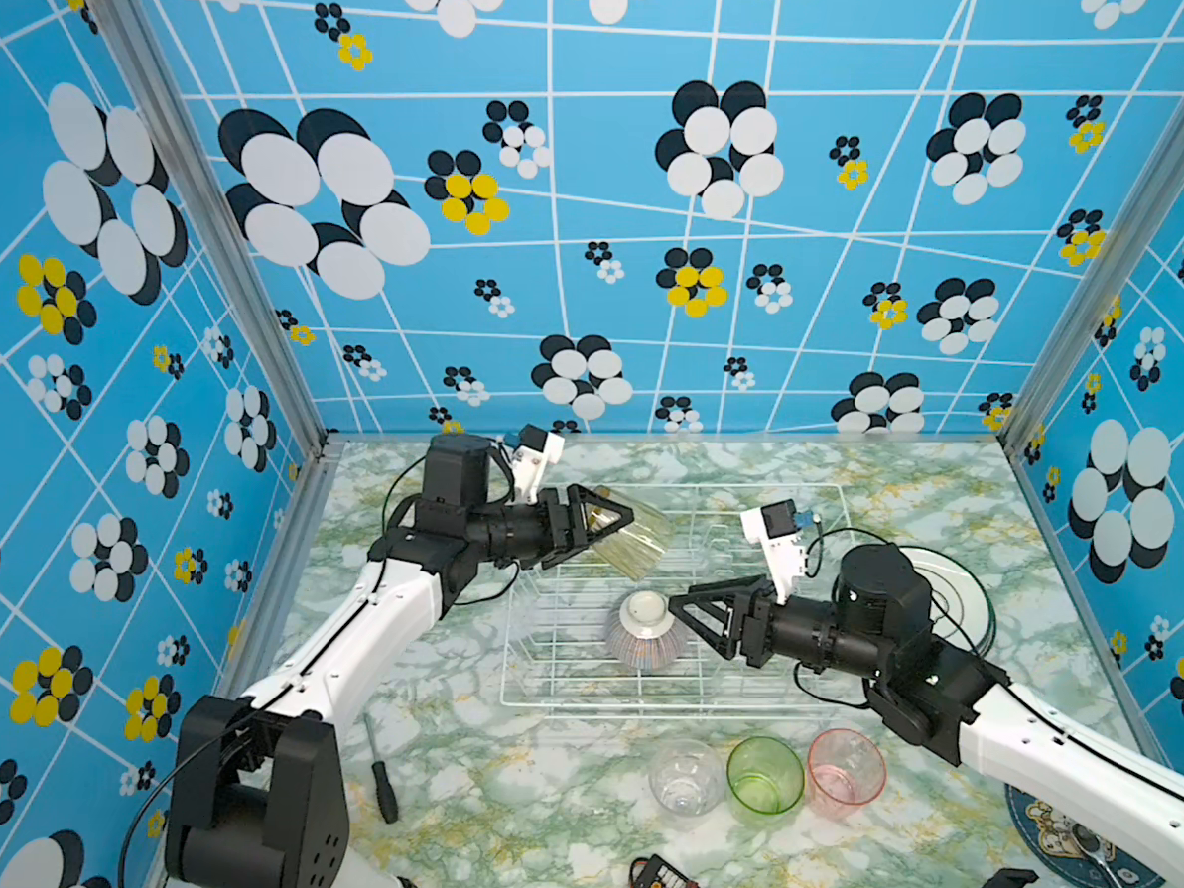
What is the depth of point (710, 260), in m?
1.03
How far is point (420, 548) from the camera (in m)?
0.63
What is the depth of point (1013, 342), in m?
1.11
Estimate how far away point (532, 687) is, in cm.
94.3
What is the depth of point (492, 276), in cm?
104.5
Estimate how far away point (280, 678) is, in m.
0.49
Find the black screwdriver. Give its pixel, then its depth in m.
(382, 786), 0.856 m
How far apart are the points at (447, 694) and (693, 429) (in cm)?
60.6
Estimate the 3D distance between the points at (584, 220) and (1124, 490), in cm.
82.6
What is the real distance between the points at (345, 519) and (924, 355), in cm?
92.5
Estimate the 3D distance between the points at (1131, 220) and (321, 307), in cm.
110.6
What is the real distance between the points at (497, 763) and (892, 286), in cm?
84.8
